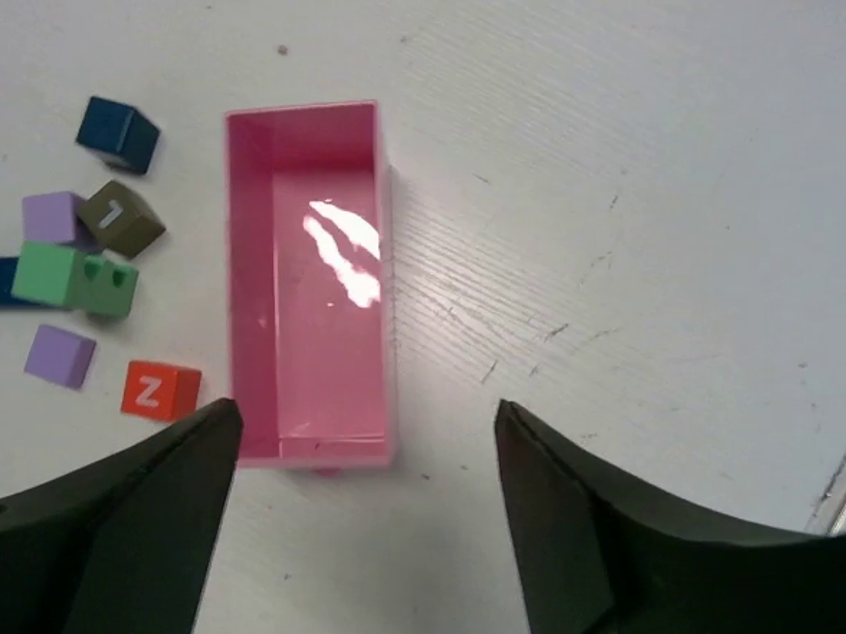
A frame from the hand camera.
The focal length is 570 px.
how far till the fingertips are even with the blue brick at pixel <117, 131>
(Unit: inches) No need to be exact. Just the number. 8
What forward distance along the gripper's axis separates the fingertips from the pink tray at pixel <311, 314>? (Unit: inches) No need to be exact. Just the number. 6
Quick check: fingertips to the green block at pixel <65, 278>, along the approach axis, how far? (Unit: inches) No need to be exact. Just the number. 5
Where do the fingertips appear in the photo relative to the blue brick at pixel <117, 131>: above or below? Below.
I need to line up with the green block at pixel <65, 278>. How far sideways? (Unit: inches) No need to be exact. 6 left
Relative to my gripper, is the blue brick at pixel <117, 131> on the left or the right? left
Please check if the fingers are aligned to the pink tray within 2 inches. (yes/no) No.
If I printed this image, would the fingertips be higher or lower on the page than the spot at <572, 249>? Lower.
